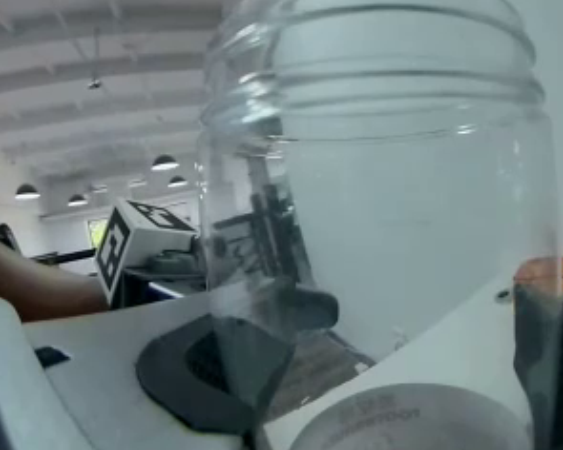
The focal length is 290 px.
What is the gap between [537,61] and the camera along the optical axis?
12.72 inches

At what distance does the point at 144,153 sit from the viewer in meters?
5.91

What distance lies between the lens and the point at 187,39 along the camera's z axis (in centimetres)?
369.4

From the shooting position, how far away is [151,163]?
610.0 cm

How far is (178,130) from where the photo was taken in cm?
581.0

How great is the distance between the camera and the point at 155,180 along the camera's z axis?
20.454 ft

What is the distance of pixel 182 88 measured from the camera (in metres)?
5.10

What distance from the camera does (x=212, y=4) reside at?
3.16m
